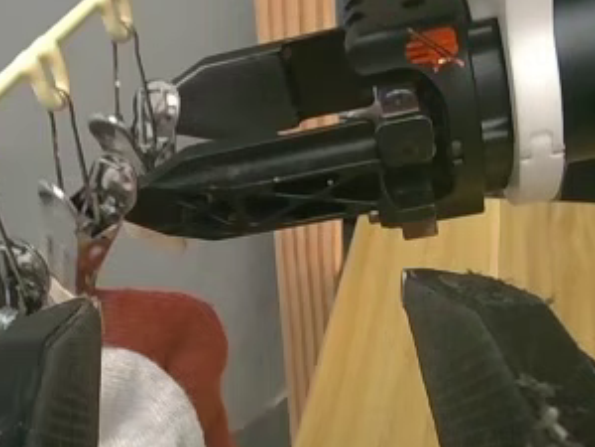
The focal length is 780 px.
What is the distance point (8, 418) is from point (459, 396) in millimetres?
50

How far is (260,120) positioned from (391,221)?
0.061 m

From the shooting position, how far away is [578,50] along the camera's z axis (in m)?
0.176

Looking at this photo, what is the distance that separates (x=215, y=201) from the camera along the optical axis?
0.572ft

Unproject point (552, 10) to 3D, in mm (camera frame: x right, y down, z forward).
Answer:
(53, -45, 173)

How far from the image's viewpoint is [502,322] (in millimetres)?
82

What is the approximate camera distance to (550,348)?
0.078 meters

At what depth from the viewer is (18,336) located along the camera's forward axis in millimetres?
81

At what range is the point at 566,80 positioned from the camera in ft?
0.581

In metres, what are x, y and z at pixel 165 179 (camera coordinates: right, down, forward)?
(-0.029, -0.010, 0.173)

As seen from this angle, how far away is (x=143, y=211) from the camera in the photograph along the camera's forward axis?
176 mm

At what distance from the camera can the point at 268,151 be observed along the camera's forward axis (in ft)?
0.573

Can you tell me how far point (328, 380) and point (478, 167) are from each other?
28.4cm

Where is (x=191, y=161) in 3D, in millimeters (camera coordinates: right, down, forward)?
(-24, -14, 175)

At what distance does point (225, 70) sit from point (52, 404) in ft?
0.510

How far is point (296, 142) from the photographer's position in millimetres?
175

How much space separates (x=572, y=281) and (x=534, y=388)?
470mm
